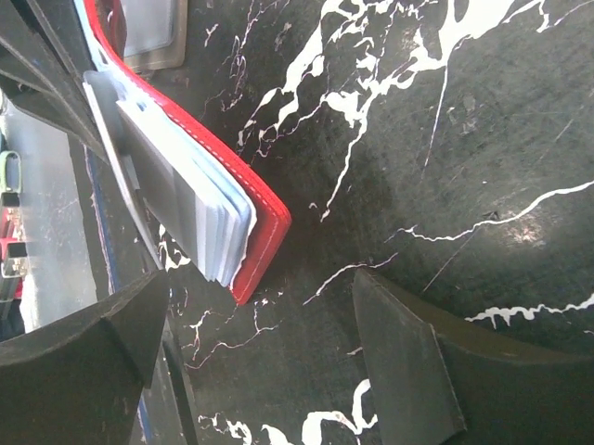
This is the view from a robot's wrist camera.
What is the distance between the camera and the point at (556, 93)? A rough figure will do. Answer: 11 cm.
Guess how far the point at (342, 36) is from the lens. A rough figure will do. Answer: 16 cm.
Camera-to-point at (533, 213) range? A rough figure will do. Answer: 11 cm.
What distance separates the point at (489, 283) from the camera? A rough figure will do. Answer: 12 cm.
